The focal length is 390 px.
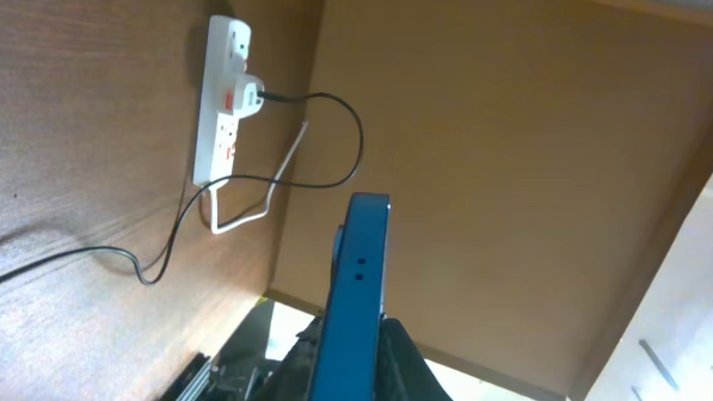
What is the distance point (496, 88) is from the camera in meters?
0.743

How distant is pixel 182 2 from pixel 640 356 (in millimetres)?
3232

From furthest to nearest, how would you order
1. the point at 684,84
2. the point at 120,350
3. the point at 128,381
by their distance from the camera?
1. the point at 684,84
2. the point at 128,381
3. the point at 120,350

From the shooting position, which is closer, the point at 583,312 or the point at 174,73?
the point at 174,73

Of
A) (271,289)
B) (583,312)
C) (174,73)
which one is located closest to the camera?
(174,73)

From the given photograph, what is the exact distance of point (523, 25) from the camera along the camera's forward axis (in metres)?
0.701

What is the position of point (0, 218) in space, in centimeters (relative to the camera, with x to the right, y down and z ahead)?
(-24.5, 1.3, 26.7)

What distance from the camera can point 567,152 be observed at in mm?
747

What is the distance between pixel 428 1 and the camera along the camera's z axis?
2.389 feet

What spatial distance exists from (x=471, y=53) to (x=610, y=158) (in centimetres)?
33.6

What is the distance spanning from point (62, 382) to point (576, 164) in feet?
2.760

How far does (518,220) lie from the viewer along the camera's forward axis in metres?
0.805

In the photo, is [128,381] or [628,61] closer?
[128,381]

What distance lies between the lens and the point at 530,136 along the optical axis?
0.753m

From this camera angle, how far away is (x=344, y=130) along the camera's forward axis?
84.8cm

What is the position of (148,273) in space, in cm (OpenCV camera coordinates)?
(-24.4, 8.6, 45.6)

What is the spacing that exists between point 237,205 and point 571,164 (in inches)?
24.96

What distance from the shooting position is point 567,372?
2.917ft

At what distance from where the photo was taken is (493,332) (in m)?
0.898

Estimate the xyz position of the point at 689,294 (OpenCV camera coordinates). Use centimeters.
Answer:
(206.1, 58.0, 234.5)

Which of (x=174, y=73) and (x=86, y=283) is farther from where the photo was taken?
(x=174, y=73)

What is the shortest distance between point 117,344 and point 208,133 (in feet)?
0.858

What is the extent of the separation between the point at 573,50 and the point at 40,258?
0.819 metres
